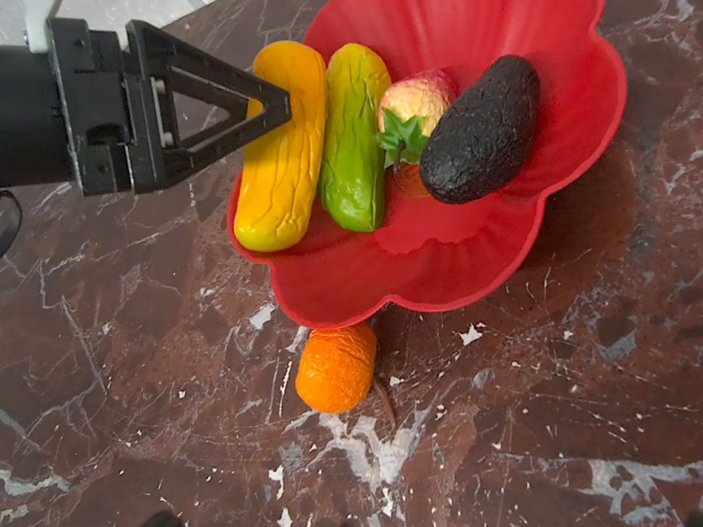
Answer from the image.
**If the orange ball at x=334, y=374 started tipping sideways toward the avocado, which side of the orange ball, right or left as the camera sees it, would need a brace?**
right

**Which side of the frame, left or right, would you cut away to lose the avocado while keeping the orange ball?**
right

